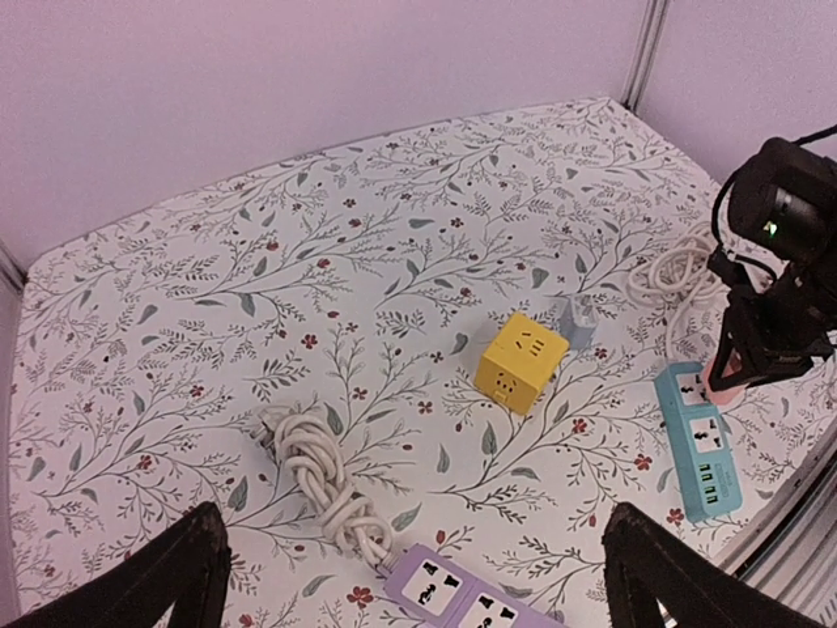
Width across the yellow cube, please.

It's about 57 millimeters across.

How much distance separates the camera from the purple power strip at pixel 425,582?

285 millimeters or so.

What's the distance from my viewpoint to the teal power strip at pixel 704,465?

About 331 millimeters from the camera.

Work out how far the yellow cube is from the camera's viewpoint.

It's 364 millimeters away.

